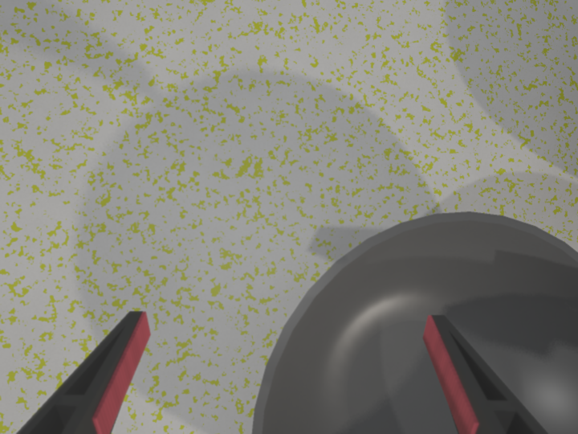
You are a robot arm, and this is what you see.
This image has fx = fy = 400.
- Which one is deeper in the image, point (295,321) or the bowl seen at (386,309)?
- The bowl seen at (386,309) is deeper.
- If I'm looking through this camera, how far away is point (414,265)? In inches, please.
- Roughly 6 in from the viewpoint.
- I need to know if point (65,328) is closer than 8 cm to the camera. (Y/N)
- N
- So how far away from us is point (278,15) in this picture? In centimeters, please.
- About 18 cm from the camera.
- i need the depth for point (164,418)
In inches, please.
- Roughly 6 in.
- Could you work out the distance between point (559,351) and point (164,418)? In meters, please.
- Looks like 0.16 m.
